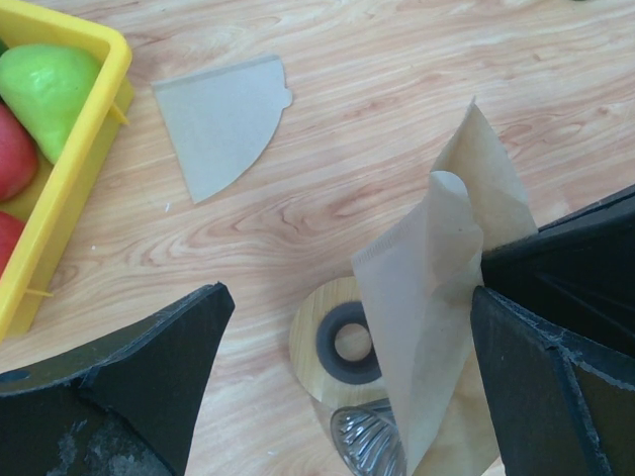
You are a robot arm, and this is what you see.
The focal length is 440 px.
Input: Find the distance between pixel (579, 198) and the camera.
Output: Approx. 384 mm.
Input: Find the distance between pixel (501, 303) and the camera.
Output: Approx. 122 mm.
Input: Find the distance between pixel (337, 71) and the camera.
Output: Approx. 405 mm.
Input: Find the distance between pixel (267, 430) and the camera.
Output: Approx. 331 mm.
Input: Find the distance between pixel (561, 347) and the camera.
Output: Approx. 88 mm.
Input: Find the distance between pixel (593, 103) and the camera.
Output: Approx. 408 mm.
